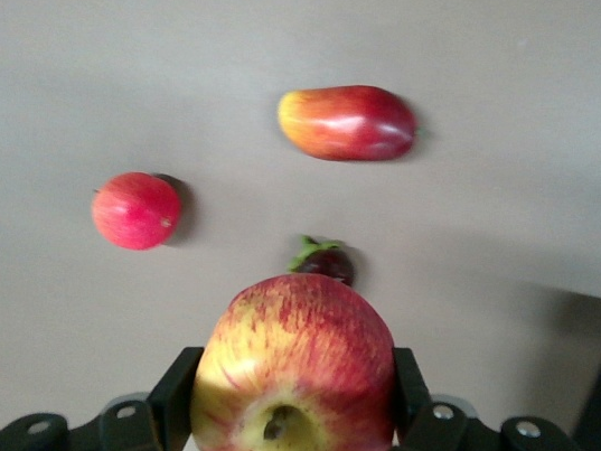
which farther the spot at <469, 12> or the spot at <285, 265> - The spot at <285, 265>.
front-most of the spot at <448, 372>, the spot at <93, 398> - The spot at <448, 372>.
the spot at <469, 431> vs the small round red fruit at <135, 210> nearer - The spot at <469, 431>.
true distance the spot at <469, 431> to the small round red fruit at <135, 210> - 36.9 centimeters.
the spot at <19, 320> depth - 56.4 centimeters.
